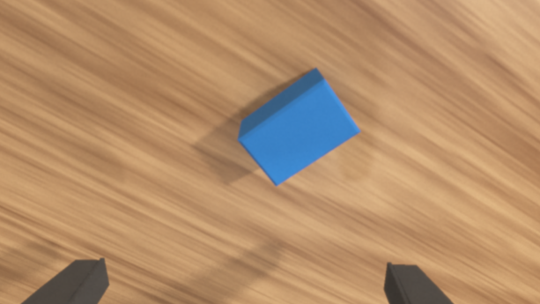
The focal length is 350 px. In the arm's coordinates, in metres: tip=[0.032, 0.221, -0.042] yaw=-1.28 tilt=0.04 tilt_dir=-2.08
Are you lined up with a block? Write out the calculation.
Block: pixel (296, 128)
Going straight down, the gripper lands at: (250, 205)
Gap right in the image ≈ 0.016 m
Gap up in the image ≈ 0.042 m
Image right, in the arm's axes = (cos(yaw), sin(yaw)) = (cos(-1.28), sin(-1.28)) = (0.287, -0.958)
Image up, in the arm's axes = (-sin(yaw), cos(yaw)) = (0.958, 0.287)
Move = gap right · image right + gap up · image up = 0.016 · (0.287, -0.958) + 0.042 · (0.958, 0.287) = (0.045, -0.003) m
Goal = tip + move = (0.032, 0.221) + (0.045, -0.003) = (0.077, 0.218) m
Distance to move = √(0.045² + (-0.003)²) = 0.045 m
Lined up (within 0.02 m)? 0.045 ≥ 0.02, so no
